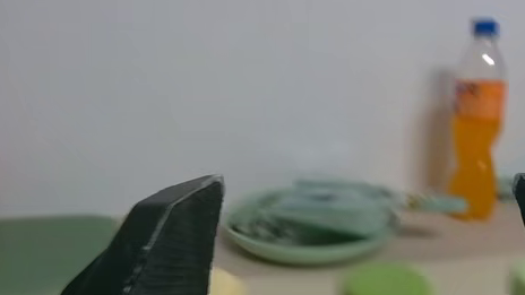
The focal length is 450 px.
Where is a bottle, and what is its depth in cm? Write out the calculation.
Position in the image: (478, 118)
Edge pixels: (469, 219), (486, 19)
Size in the image = √((486 − 469)² + (219 − 19)²) = 201 px
Real size ≈ 25.2 cm
Distance = focal length × real size / size in the image = 450 × 25.2 / 201 = 56.4 cm
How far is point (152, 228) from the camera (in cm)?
6.8
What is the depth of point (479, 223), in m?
0.575
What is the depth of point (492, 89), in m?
0.553
